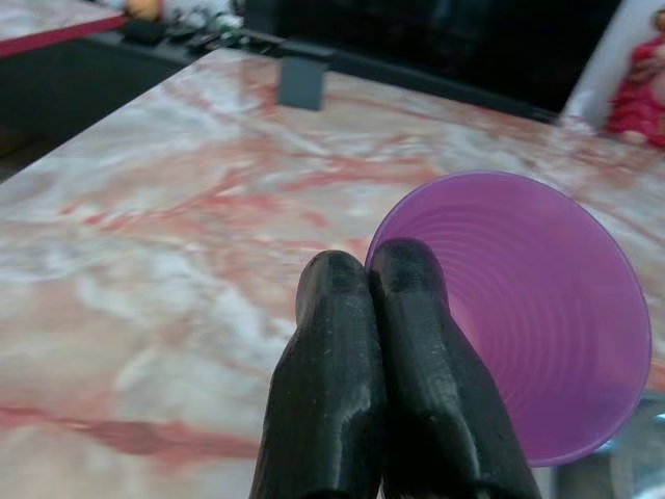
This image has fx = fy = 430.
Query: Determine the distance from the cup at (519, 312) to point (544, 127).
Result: About 80.7 centimeters.
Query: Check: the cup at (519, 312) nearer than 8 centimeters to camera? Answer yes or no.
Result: No.
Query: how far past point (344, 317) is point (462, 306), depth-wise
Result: About 8.8 centimeters.
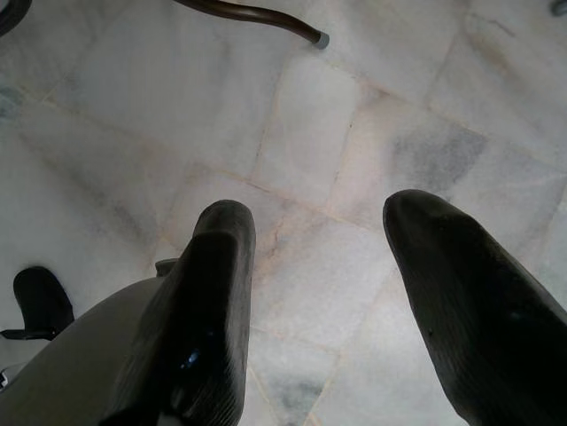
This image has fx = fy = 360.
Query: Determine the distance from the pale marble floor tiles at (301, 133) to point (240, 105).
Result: About 12.3 centimeters.
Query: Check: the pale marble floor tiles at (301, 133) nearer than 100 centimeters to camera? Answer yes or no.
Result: Yes.
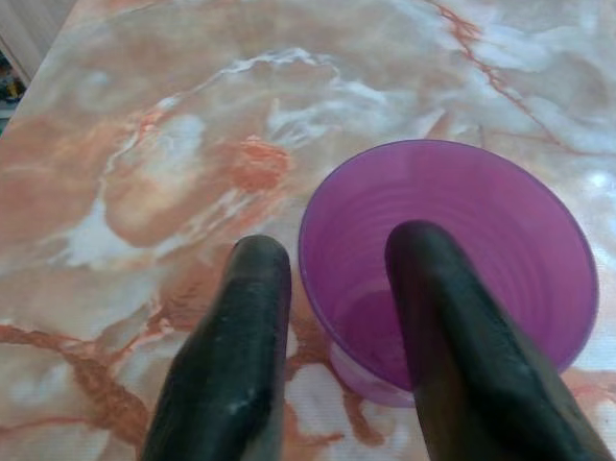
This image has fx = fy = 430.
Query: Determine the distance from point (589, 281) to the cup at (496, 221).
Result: About 3.3 centimeters.
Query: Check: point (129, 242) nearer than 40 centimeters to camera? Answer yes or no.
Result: Yes.
